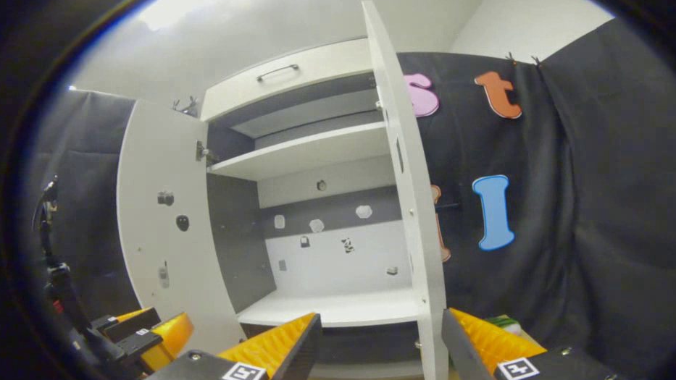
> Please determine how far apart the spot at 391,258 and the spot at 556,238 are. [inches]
26.1 in
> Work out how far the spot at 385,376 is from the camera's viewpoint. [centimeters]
37.7 cm
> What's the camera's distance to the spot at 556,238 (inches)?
21.8 in
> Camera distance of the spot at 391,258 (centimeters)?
64.0 cm
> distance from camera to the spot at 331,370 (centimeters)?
43.1 cm
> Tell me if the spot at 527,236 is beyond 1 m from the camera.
nope
